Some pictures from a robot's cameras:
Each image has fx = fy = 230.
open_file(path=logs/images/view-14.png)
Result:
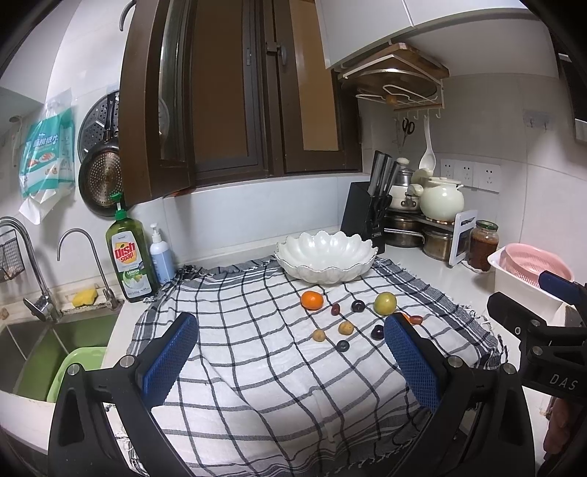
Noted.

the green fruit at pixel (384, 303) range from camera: 16.2 in
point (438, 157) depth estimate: 26.8 in
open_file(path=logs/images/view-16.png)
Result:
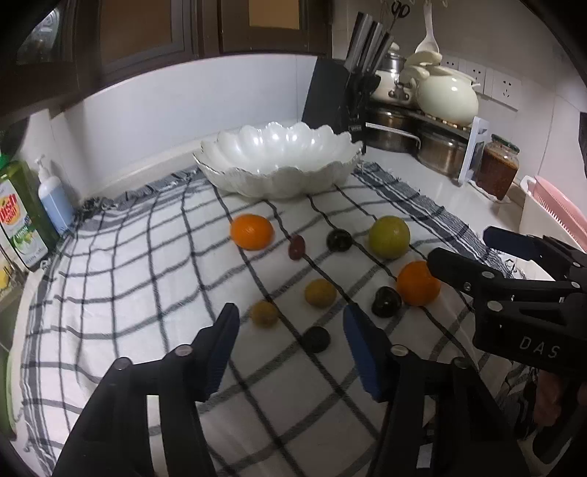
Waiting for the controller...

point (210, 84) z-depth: 14.5 in
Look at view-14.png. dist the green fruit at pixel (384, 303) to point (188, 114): 32.5 in
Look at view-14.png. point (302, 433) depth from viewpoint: 8.3 in
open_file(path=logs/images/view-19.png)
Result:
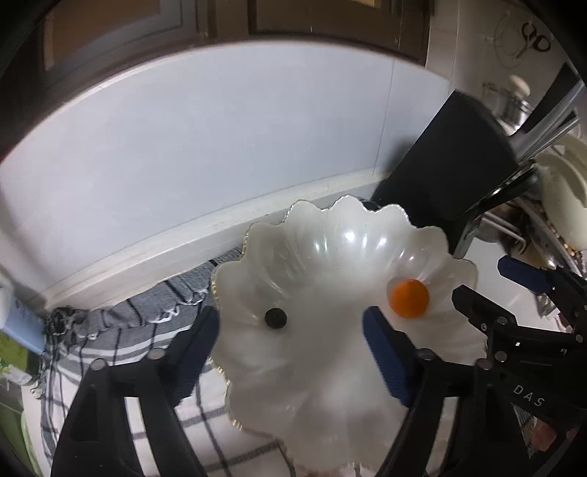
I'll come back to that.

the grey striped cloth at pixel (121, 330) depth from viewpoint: 8.4 in
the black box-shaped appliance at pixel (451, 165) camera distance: 7.6 in
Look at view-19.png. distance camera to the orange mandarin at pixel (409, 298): 8.3 in
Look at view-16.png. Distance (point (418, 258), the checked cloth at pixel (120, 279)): 14.4 in
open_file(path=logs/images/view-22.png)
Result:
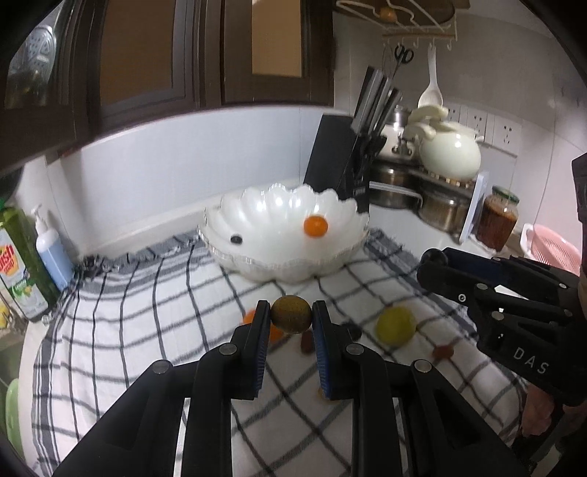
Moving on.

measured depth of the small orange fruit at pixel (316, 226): 16.2 in
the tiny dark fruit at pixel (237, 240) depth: 15.9 in
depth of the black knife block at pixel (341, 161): 16.6 in
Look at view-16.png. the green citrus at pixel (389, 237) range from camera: 8.7 in
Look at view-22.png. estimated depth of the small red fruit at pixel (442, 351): 8.1 in
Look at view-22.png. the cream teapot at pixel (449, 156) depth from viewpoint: 13.9 in
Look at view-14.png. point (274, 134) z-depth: 28.0 in
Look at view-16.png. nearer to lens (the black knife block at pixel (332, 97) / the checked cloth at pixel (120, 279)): the checked cloth
